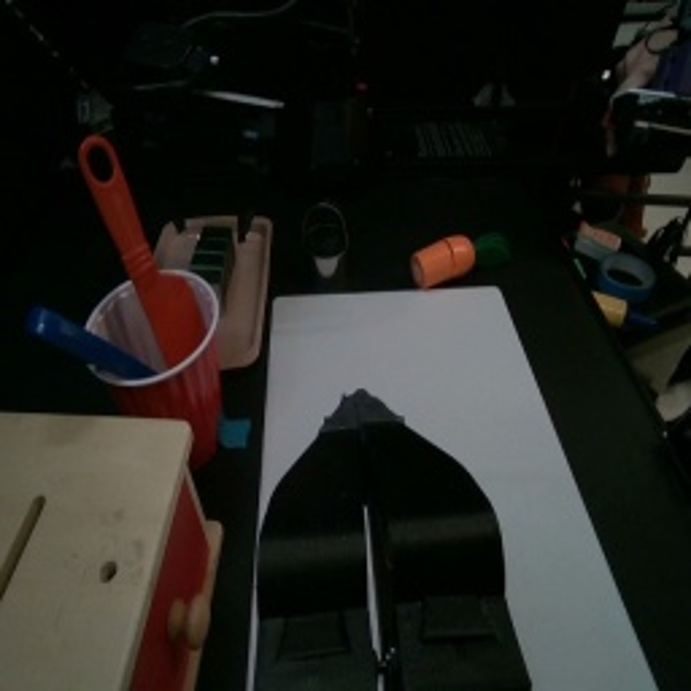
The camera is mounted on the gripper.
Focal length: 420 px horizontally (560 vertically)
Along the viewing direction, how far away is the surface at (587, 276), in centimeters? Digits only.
73.2
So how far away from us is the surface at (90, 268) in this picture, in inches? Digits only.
20.4
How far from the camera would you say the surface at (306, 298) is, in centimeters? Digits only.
46.4
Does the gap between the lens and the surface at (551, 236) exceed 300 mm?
yes
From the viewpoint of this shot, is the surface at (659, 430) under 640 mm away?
yes
